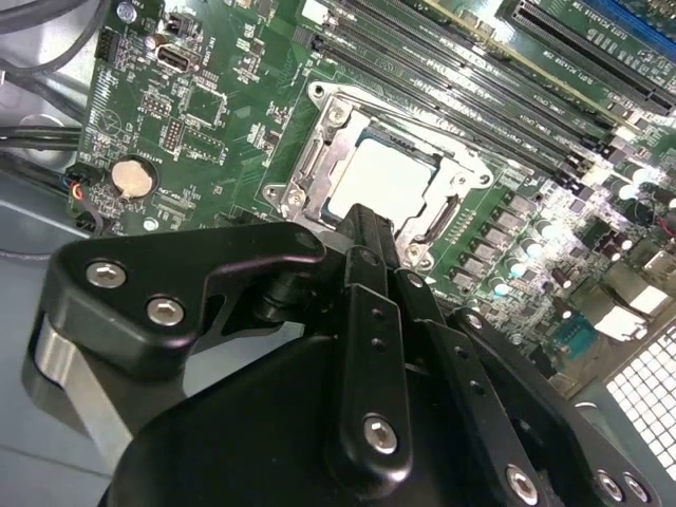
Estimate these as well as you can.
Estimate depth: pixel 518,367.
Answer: 10.5 centimetres
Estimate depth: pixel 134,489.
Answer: 5.0 centimetres
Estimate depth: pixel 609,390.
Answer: 23.2 centimetres
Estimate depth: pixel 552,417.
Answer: 9.2 centimetres
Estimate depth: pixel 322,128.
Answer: 20.1 centimetres
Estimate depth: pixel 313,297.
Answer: 11.2 centimetres
